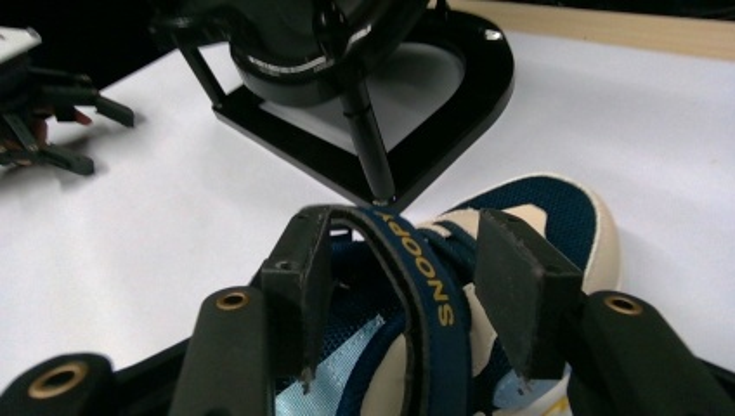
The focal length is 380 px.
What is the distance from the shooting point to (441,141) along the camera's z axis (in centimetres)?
26.2

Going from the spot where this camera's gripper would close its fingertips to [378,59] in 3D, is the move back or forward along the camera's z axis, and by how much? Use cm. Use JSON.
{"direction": "forward", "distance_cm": 6.0}

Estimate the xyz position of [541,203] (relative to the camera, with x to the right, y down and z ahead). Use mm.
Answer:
(77, -2, 165)

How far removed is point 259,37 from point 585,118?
0.707 ft

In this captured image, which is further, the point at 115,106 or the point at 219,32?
the point at 115,106

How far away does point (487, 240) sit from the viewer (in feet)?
0.30

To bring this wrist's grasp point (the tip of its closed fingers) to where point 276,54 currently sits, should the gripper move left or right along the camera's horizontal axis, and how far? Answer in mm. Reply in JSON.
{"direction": "left", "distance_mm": 54}

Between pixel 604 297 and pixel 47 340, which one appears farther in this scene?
pixel 47 340

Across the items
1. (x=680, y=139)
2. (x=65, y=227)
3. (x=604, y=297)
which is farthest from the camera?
(x=65, y=227)

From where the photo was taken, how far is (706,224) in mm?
185

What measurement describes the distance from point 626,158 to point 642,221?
4.8cm

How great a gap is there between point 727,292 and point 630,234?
0.04m

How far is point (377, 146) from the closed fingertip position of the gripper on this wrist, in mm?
106

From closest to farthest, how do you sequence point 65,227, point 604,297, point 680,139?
1. point 604,297
2. point 680,139
3. point 65,227

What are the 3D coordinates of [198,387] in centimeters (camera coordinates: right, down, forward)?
(-2.1, 2.3, 4.8)

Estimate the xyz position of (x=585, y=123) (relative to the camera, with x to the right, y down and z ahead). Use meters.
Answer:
(0.146, -0.056, 0.251)

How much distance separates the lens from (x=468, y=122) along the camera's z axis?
0.876 ft

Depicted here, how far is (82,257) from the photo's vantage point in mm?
307

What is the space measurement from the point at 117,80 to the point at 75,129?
0.67 m

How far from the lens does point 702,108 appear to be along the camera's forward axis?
23.3 cm

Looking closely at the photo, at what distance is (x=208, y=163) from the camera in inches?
13.63

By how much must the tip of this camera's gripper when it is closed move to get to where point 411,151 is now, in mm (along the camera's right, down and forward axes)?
(22, -46, 151)

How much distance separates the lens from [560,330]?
6.9 cm

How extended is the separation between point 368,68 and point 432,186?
103 mm

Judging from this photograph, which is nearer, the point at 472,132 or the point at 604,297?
the point at 604,297

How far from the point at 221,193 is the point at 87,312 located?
4.89 inches

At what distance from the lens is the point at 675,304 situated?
0.17m
